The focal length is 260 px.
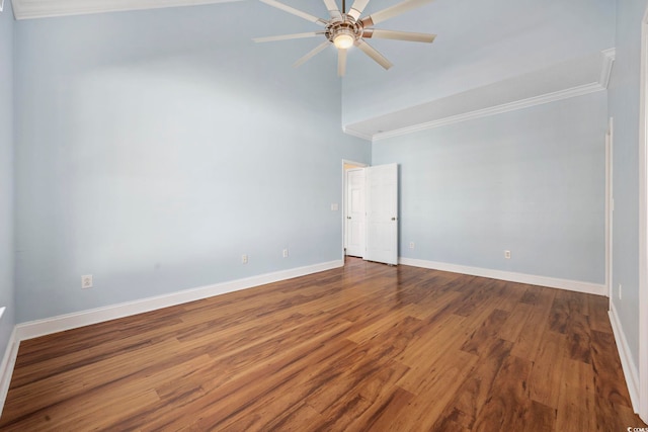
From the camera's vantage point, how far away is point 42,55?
2.34 metres

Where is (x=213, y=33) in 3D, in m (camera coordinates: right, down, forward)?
(-1.45, -2.38, 3.36)

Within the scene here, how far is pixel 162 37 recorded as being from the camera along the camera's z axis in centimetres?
296

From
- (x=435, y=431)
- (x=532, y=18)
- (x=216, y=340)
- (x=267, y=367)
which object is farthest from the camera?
(x=532, y=18)

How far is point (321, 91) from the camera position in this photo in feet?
15.6

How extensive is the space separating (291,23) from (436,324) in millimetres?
4837

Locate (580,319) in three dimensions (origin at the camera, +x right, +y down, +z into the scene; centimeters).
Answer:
(265, 107, 265)

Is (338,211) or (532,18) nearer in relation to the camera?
(532,18)

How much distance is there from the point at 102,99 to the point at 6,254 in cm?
164

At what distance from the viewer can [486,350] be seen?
208 cm

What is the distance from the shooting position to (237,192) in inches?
143

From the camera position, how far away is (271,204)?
402 cm

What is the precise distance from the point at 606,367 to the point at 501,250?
8.24ft

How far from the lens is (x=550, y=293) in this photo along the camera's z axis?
11.3 ft

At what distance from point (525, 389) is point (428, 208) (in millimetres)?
3635

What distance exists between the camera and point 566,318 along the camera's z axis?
2.68 m

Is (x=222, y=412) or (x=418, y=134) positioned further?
(x=418, y=134)

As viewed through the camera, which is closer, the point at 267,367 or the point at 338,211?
the point at 267,367

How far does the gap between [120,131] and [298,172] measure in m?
2.39

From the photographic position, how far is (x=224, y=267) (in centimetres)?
350

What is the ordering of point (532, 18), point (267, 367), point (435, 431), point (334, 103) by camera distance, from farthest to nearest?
1. point (334, 103)
2. point (532, 18)
3. point (267, 367)
4. point (435, 431)

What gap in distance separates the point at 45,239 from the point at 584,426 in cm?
416

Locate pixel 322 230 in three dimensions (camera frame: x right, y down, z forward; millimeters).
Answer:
(-28, 265, 4801)
